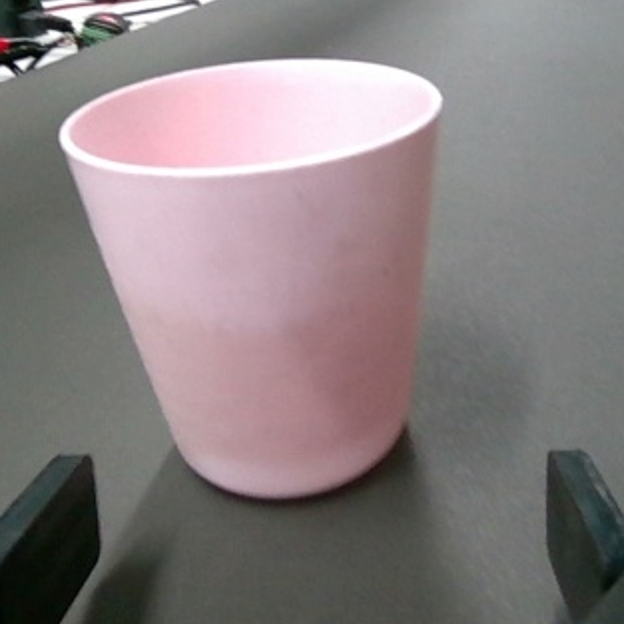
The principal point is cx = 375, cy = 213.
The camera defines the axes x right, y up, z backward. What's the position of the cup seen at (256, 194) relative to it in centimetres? (-2.0, 0.3, -12.8)
